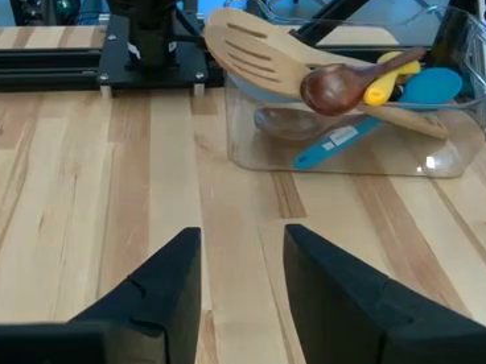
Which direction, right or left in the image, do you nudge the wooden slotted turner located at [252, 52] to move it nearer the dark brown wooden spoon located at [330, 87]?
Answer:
right
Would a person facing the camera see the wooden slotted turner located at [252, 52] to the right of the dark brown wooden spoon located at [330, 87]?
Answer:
yes
